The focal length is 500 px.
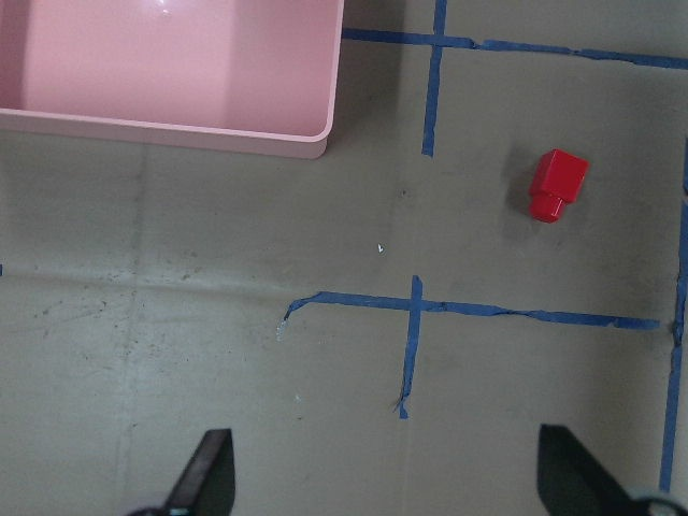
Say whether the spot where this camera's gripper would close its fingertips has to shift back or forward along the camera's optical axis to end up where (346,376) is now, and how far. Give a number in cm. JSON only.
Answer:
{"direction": "forward", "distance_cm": 28.6}

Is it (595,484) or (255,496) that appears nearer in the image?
(595,484)

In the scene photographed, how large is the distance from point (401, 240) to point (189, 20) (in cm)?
27.4

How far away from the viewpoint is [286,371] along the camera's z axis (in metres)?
0.45

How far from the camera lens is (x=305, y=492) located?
0.44m

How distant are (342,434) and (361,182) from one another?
0.23m

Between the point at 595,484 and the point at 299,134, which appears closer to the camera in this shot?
the point at 595,484

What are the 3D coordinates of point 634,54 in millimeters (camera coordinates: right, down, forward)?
(260, -183, 451)

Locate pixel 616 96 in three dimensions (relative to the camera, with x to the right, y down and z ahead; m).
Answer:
(0.242, -0.144, 0.451)

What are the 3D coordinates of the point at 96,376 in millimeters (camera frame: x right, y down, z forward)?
(-227, 109, 443)

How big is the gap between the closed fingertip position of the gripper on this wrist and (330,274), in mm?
292

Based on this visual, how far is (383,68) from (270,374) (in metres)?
0.29

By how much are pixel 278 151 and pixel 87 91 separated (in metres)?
0.19

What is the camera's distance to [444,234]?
1.470 feet

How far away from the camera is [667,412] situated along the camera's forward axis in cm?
44.8

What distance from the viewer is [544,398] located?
44.7cm

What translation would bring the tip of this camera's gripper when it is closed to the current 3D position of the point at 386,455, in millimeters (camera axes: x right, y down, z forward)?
(21, 120, 286)

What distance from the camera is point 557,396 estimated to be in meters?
0.45

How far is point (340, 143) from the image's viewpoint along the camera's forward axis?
448 millimetres

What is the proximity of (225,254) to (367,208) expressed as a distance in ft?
0.44

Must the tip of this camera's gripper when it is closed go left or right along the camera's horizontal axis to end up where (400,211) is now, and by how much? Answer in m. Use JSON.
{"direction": "right", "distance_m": 0.034}

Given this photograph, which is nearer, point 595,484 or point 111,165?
point 595,484

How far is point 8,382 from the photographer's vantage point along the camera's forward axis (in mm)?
443

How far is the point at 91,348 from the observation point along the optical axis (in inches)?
17.47

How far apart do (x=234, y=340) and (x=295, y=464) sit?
12.4 cm
